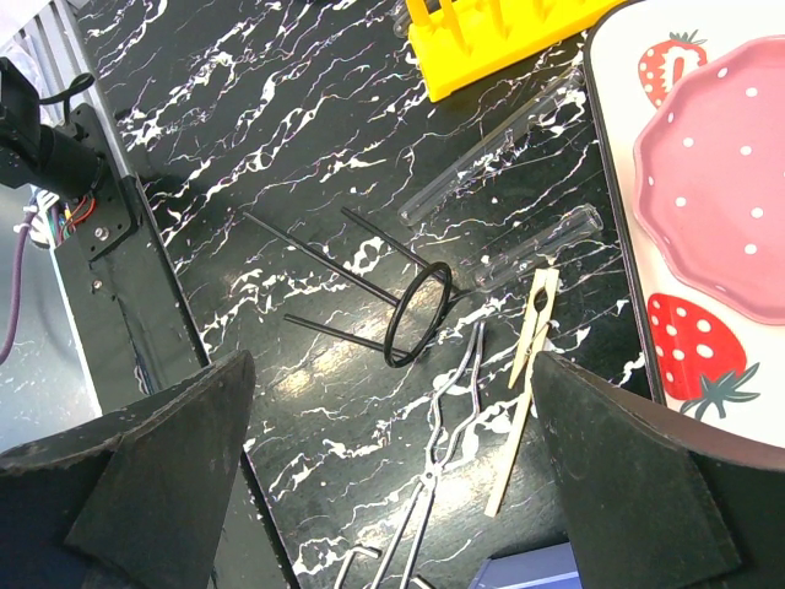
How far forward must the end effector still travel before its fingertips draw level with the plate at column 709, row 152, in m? Along the tool axis, the plate sits beyond the tool tip by 0.20 m.
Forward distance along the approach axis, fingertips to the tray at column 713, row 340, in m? The gripper's remaining advance to be level with the tray at column 713, row 340 is 0.10 m.
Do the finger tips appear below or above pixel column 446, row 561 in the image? The finger tips appear above pixel column 446, row 561 in the image.
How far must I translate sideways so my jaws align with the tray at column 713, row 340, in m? The off-center distance of the tray at column 713, row 340 from the gripper centerline is 0.21 m to the right.
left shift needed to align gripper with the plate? No
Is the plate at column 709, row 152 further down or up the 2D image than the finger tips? The plate at column 709, row 152 is further up in the 2D image.
